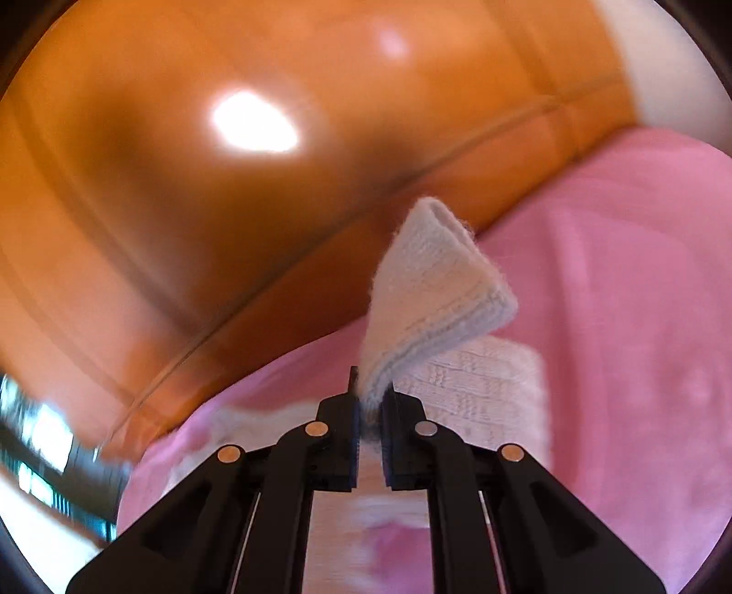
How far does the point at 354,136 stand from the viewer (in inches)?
13.49

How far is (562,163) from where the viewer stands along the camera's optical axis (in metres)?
0.40

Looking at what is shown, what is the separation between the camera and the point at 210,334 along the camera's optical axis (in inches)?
18.62

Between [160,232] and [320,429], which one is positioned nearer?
[320,429]

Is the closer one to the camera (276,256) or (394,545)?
(394,545)

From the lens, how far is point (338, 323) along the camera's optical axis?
500 mm

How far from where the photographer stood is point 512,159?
0.38 metres

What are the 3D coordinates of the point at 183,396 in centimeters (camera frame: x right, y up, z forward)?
(-43.7, -22.2, 55.1)

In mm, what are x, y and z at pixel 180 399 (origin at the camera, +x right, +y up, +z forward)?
(-451, -233, 556)

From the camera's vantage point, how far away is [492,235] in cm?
34.3

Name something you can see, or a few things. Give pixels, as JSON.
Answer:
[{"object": "sleeve cuff", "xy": [435, 292]}]

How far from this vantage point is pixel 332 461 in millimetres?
65

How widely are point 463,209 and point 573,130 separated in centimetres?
32.1

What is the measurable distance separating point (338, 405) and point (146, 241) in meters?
0.46

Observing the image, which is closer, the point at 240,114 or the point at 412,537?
the point at 412,537

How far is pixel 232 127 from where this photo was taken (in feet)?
0.99

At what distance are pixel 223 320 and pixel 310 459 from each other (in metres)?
0.46

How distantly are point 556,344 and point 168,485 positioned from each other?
714mm
